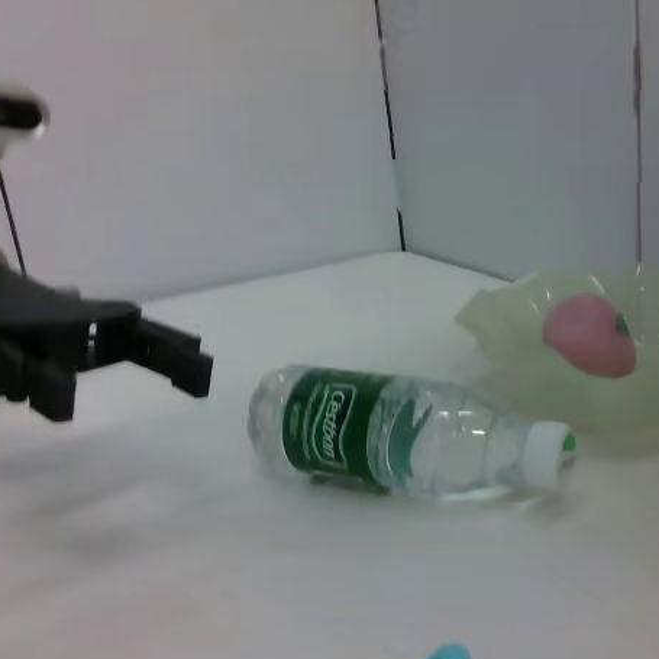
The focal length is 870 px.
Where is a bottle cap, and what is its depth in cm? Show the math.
Location: (549, 452)
Edges: (540, 489), (556, 423)
Size in pixels = √((556 - 540)² + (489 - 423)²) = 68 px
True size ≈ 3.3 cm
Depth = focal length × true size / size in pixels = 870 × 3.3 / 68 = 42.2 cm
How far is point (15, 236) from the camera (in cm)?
83.4
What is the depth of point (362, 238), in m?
1.007
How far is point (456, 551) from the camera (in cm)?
41.1
